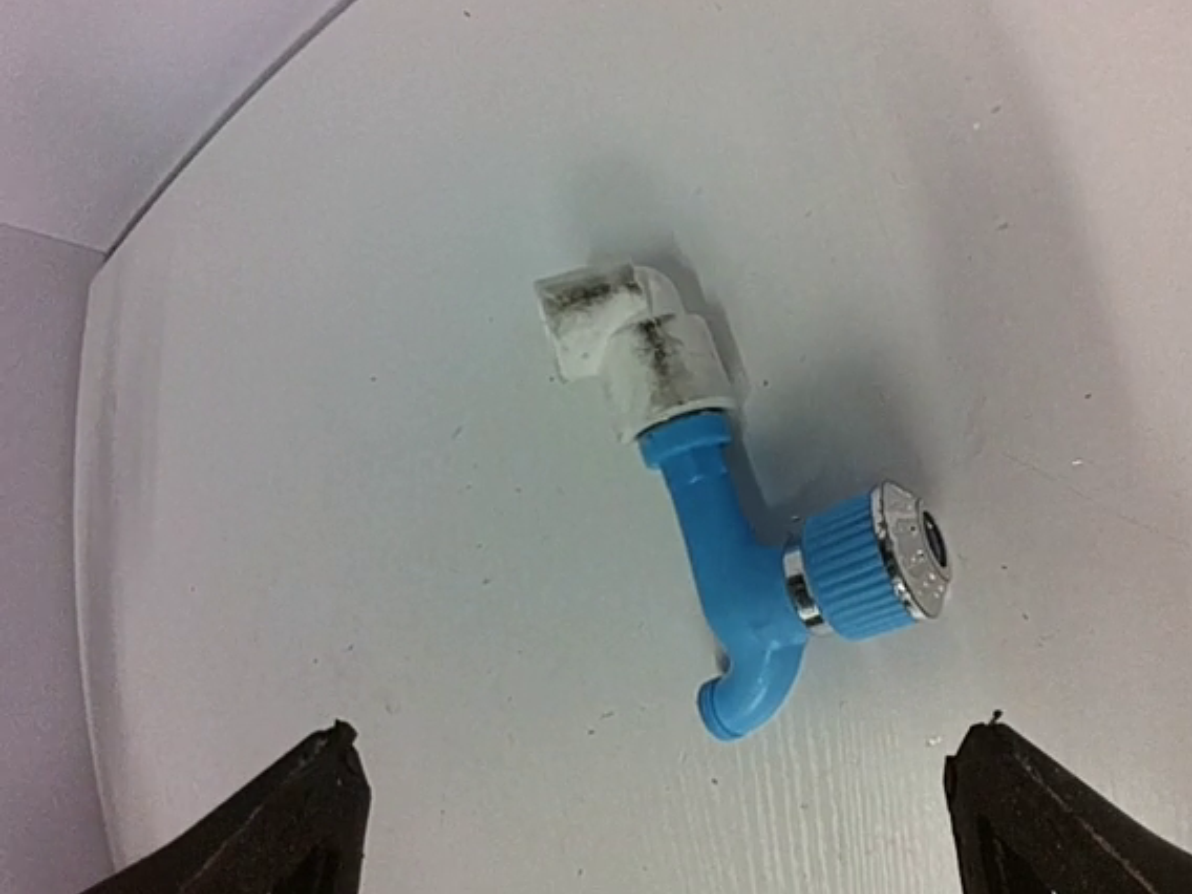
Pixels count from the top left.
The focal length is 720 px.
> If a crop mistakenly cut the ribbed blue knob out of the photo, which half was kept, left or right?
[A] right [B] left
B
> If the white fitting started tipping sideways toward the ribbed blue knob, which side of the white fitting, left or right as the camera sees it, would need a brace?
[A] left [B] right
B
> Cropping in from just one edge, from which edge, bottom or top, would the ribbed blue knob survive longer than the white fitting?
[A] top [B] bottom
A
